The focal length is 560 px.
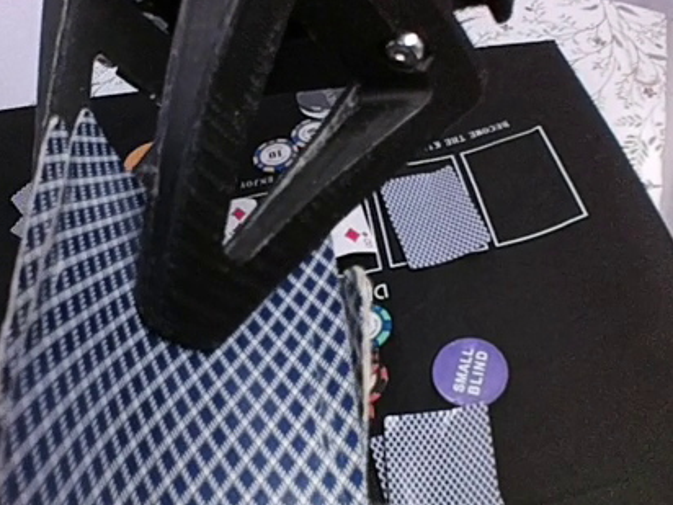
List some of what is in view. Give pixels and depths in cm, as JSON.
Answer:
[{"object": "playing cards", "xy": [182, 484], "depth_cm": 6.2}]

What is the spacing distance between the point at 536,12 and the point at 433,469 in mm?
510

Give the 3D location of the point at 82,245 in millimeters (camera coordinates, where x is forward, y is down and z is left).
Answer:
(74, -1, 36)

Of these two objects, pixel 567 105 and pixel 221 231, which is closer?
pixel 221 231

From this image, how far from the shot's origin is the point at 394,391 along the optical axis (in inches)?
12.87

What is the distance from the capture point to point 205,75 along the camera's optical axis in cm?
7.4

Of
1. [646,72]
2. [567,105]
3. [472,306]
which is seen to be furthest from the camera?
[646,72]

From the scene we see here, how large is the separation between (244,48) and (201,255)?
31mm

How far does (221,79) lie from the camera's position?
7.4 centimetres

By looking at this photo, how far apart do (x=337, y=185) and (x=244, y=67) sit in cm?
2.9

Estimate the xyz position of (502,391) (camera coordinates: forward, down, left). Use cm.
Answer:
(31.4, 8.1, -9.9)

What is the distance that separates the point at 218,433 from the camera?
0.231ft

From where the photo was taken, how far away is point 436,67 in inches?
3.88

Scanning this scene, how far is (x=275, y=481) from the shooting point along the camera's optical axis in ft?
0.230

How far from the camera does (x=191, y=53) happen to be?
75 millimetres

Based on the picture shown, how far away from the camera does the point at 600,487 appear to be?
0.268m

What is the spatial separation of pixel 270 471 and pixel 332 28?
7.2 centimetres

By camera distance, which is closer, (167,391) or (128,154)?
(167,391)
